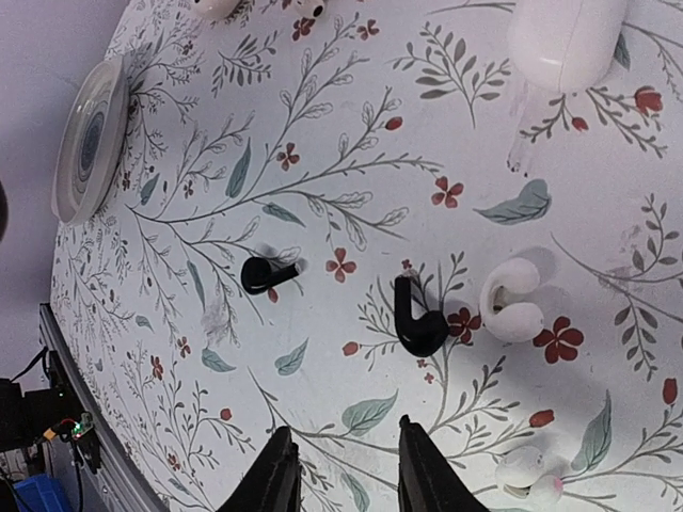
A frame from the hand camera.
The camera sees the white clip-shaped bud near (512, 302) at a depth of 12 cm.
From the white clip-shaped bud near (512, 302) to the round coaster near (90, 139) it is 43 cm.
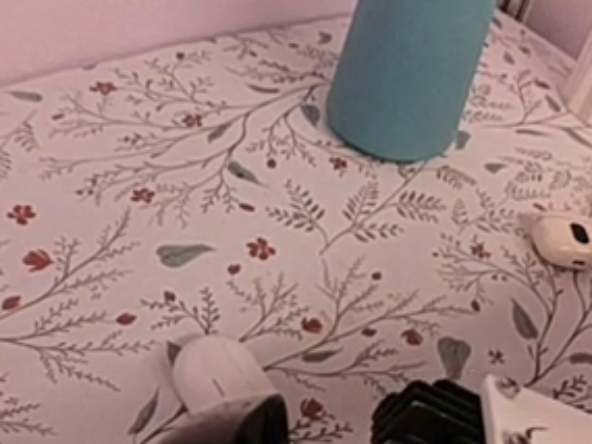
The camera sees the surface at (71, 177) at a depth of 43 cm.
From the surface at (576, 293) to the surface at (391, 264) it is 13 cm.
